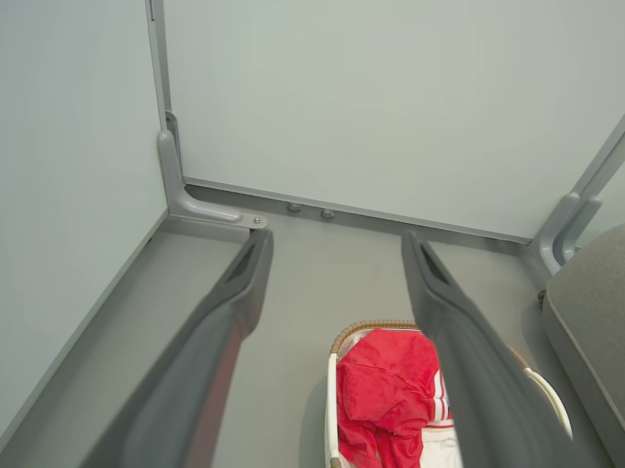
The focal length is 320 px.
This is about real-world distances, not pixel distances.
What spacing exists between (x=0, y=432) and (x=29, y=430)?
104 mm

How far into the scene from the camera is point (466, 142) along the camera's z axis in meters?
0.680

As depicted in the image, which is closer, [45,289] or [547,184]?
[45,289]

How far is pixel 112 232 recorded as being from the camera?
0.503m

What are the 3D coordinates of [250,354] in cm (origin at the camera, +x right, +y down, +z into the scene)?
(-10.5, 20.5, 55.9)

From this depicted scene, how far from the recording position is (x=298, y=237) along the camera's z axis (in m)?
0.806

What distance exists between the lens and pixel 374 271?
0.754 meters

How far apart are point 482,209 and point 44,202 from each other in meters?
0.840

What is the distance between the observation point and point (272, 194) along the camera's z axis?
798 millimetres

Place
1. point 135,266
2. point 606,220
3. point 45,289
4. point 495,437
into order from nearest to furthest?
point 495,437 → point 45,289 → point 135,266 → point 606,220

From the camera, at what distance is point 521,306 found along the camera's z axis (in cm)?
73.3

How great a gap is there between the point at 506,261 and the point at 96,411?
94.5 cm

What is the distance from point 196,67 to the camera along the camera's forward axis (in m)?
0.621

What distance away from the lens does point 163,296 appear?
2.047ft

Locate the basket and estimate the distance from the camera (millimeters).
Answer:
(333,391), 365 millimeters

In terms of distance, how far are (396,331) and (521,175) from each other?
1.722ft

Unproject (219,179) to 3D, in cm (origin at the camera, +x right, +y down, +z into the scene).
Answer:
(-22.4, -13.3, 78.1)
